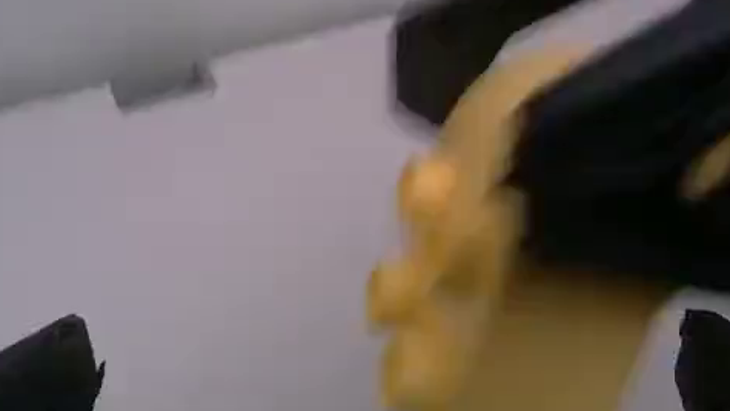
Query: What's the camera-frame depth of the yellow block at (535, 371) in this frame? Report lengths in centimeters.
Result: 6.5 cm
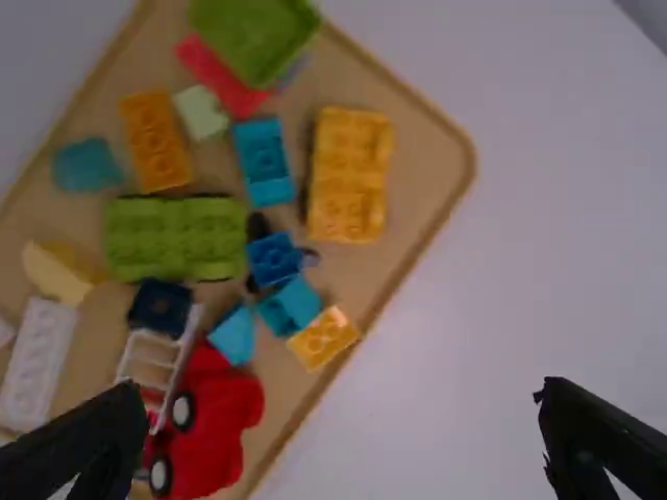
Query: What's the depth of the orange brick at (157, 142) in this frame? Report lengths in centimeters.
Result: 27.6 cm
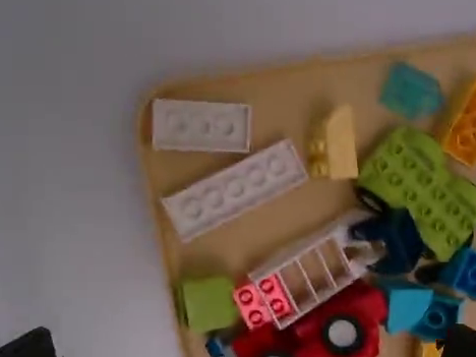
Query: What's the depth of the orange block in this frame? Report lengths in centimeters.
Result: 29.5 cm
